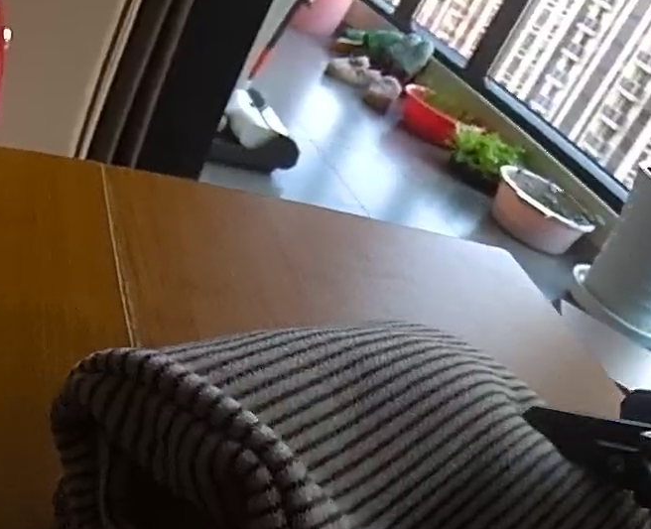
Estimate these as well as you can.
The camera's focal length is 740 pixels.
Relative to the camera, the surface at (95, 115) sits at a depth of 0.8m.
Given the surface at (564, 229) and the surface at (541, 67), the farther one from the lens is the surface at (541, 67).
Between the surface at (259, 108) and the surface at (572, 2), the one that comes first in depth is the surface at (259, 108).
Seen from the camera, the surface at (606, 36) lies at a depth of 2.5m.
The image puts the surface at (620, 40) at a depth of 2.5m.
